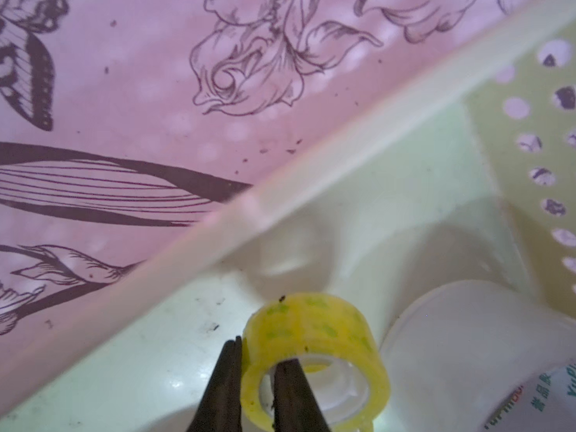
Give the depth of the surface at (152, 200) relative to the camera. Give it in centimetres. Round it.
Close to 10 centimetres.
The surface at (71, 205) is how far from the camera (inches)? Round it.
The depth is 4 inches.
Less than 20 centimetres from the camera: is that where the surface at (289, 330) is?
yes
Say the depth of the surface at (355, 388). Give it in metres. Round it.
0.10 metres from the camera.
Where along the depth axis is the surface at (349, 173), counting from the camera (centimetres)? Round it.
About 12 centimetres from the camera.
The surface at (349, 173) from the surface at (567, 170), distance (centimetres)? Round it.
They're about 8 centimetres apart.
